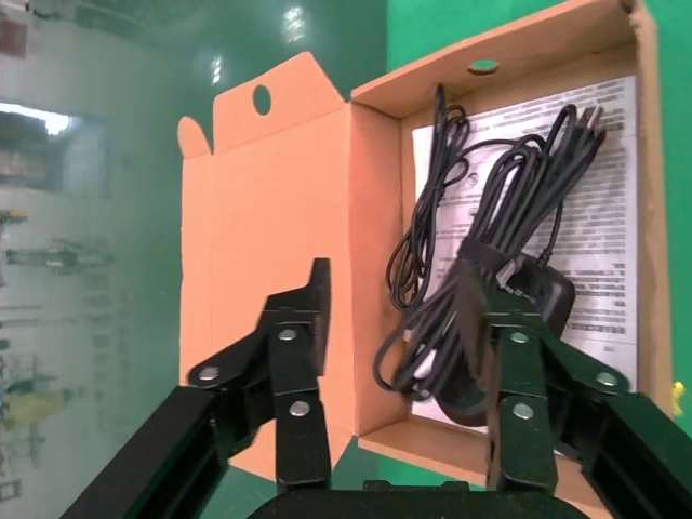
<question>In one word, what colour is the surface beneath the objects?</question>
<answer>Green</answer>
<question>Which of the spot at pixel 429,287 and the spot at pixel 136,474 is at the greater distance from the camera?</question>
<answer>the spot at pixel 429,287</answer>
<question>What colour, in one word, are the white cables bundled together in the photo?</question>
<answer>Black</answer>
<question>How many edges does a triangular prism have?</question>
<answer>Nine edges</answer>
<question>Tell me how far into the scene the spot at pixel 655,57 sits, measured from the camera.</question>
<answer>20.6 centimeters</answer>
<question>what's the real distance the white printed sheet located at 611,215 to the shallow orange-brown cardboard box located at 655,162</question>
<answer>3.9 centimeters</answer>
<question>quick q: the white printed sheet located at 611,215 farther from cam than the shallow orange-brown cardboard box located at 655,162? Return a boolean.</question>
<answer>true</answer>
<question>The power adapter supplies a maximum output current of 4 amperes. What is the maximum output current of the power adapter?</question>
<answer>4 amperes</answer>
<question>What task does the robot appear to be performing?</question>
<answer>Packing or unpacking a power adapter</answer>
